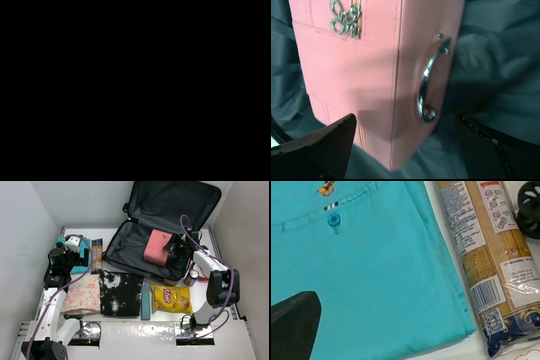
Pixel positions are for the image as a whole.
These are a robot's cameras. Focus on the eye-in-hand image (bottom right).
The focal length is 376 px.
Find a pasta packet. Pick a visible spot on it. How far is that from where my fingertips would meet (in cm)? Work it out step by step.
Where the fingertips would meet: at (429, 299), depth ≈ 14.9 cm
Pasta packet: at (484, 244), depth ≈ 39.0 cm
Forward = object depth − fingertip depth = 39.0 − 14.9 = 24.1 cm
Right of the fingertips ≈ 4.8 cm
Down from the fingertips ≈ -3.0 cm
Straight-line distance = √(forward² + right² + down²) = √(24.1² + 4.8² + (-3.0)²) = 24.8 cm
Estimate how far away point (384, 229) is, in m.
0.42
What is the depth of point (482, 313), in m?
0.37
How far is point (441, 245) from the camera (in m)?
0.41
